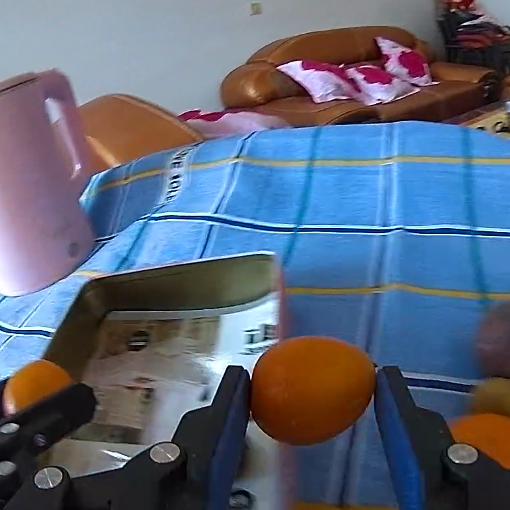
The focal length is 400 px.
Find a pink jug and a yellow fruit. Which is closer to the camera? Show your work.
Pink jug: pixel (21, 173), depth ≈ 30.3 cm
Yellow fruit: pixel (310, 384), depth ≈ 11.1 cm
Comparison: 11.1 < 30.3
Closer to the camera: yellow fruit
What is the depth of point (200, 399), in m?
0.22
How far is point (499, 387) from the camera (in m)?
0.18
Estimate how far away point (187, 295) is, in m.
0.28
